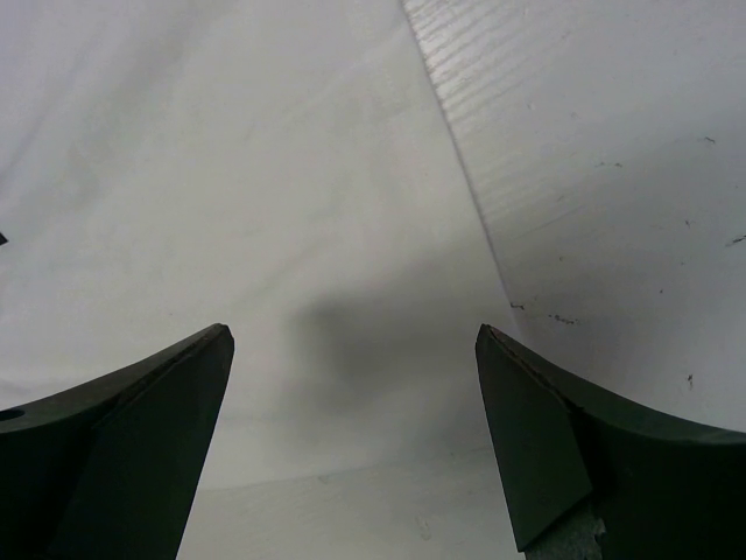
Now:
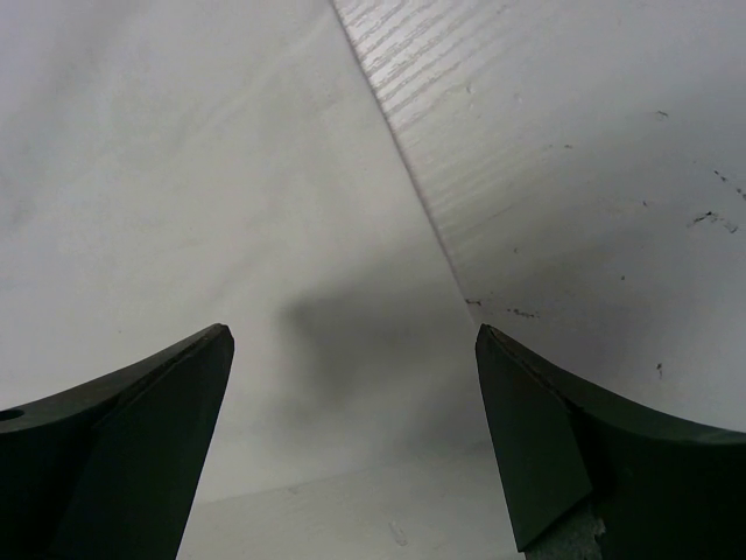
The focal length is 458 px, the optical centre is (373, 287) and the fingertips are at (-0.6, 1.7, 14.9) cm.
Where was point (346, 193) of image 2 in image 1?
[406, 195]
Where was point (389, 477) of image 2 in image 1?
[418, 472]
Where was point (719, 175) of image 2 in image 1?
out of view
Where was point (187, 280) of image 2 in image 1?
[242, 268]
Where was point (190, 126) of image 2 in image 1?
[261, 123]
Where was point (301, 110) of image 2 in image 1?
[370, 115]
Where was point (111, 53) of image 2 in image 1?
[193, 50]
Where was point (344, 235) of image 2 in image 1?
[400, 234]
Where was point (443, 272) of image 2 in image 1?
[491, 276]
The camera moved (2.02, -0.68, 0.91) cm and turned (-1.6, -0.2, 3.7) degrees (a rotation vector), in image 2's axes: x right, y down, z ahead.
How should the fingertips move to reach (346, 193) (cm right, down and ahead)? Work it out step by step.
In image 1: (406, 195)
Lens distortion: small
Without the rotation = (406, 195) rotated by (1.6, 0.2, -3.7) degrees = (401, 180)
Disparity in x = 401 - 346 = 55 px
Pixels from centre = 401 - 373 = 28 px
Depth = (focal length * move right - pixels from centre * move ahead) / disparity = (458 * 2.02 - 28 * 0.91) / 55 = (925.16 - 25.48) / 55 = 899.68 / 55 = 16.4 cm
Right of the camera = (x - centre x) * depth / focal length = (346 - 373) * 16.4 / 458 = -1.0 cm
Down from the camera = (y - centre y) * depth / focal length = (193 - 287) * 16.4 / 458 = -3.4 cm
From the fingertips = (right, down, depth) - fingertips = (-1.0, -3.4, 16.4) - (-0.6, 1.7, 14.9) = (-0.4, -5.1, 1.5) cm
Between the fingers? no
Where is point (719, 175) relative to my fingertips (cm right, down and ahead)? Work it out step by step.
In image 1: out of view, so can't triangulate
Depth ≈ 14.5 cm
Right of the camera ≈ 11.1 cm
Down from the camera ≈ -3.6 cm
From the fingertips = (right, down, depth) - fingertips = (11.1, -3.6, 14.5) - (-0.6, 1.7, 14.9) = (11.7, -5.3, -0.4) cm
Between the fingers? no
